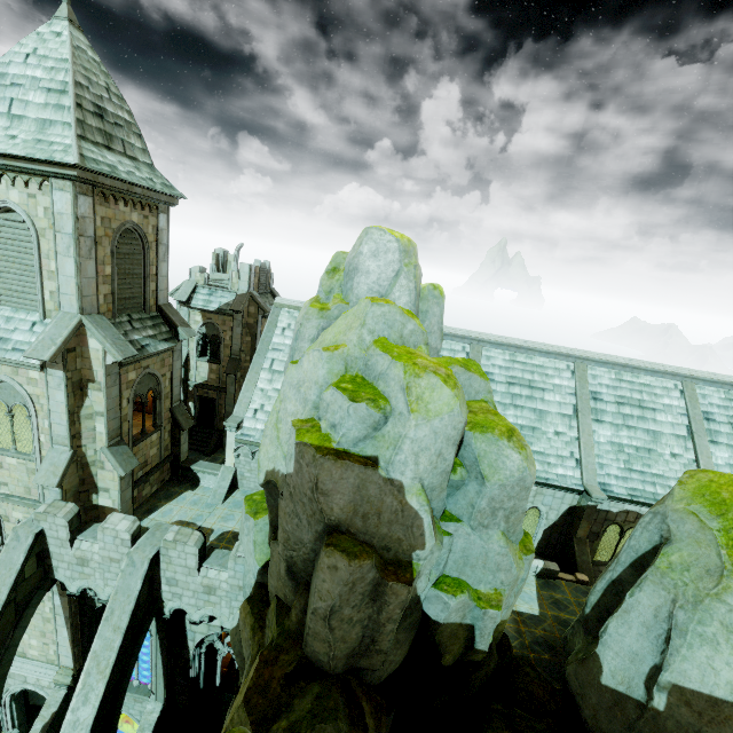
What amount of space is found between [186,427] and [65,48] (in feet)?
49.9

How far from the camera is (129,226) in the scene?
570 inches

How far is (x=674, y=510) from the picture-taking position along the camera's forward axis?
366 inches

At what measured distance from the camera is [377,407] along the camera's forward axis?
777 cm

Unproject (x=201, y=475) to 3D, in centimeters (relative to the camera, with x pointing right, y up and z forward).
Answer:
(-869, -574, 1925)

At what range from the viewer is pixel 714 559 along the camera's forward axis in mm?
8180

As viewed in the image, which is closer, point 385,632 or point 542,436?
point 385,632

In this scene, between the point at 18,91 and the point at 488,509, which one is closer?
the point at 488,509

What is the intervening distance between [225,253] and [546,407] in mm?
26977

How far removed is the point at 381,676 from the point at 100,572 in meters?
10.8

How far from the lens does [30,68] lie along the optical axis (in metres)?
12.2

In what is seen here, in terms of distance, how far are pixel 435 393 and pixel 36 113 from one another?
15.8 meters

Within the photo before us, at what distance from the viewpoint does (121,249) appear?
14445 mm

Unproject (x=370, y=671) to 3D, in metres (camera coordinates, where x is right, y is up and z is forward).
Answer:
(0.10, -7.52, 9.03)

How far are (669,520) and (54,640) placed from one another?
24.4 m

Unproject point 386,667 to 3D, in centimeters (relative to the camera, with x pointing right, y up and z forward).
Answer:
(52, -773, 942)

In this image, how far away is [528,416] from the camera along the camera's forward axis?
64.8ft

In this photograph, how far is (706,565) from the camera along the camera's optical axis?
8227 millimetres

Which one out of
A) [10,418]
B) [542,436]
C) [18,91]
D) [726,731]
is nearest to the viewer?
[726,731]

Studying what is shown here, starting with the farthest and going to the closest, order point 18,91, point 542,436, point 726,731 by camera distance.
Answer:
point 542,436 → point 18,91 → point 726,731

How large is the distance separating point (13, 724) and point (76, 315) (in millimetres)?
21171

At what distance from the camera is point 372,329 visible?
9133 mm

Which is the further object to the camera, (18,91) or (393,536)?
(18,91)
